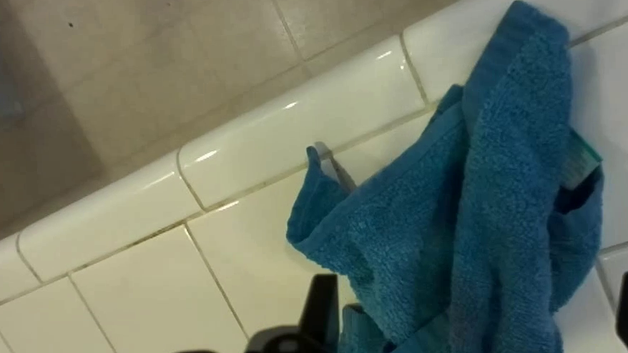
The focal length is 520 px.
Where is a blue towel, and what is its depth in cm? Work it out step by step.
Pixel: (495, 217)
Endpoints: (307, 258), (603, 179)
Size in the image = √((603 - 307)² + (258 - 179)²) = 306 px
True size ≈ 15.0 cm
Depth = focal length × true size / size in the image = 520 × 15.0 / 306 = 25.5 cm
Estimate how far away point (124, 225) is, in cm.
35.6
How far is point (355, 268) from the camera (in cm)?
28.1
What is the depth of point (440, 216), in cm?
26.5
